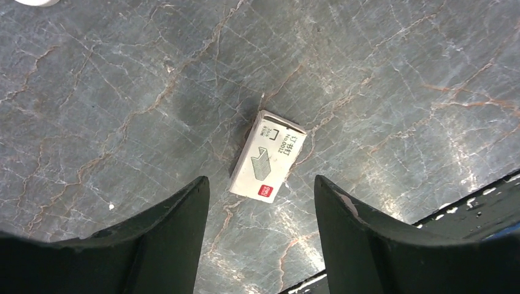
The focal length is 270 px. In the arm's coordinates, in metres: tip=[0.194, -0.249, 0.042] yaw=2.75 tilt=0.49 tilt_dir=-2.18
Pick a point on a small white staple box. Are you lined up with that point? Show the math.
Small white staple box: at (276, 136)
Where the gripper would land: (257, 166)
Error right in the image ≈ 0.011 m
Error up in the image ≈ 0.020 m
Image right, in the arm's axes = (cos(yaw), sin(yaw)) = (cos(2.75), sin(2.75)) = (-0.924, 0.382)
Image up, in the arm's axes = (-sin(yaw), cos(yaw)) = (-0.382, -0.924)
Move = error right × image right + error up × image up = 0.011 × (-0.924, 0.382) + 0.020 × (-0.382, -0.924) = (-0.018, -0.014) m
New position = tip + move = (0.194, -0.249) + (-0.018, -0.014) = (0.176, -0.263) m
Length of the move = √((-0.018)² + (-0.014)²) = 0.023 m
Lined up (within 0.02 m)? 0.023 ≥ 0.02, so no
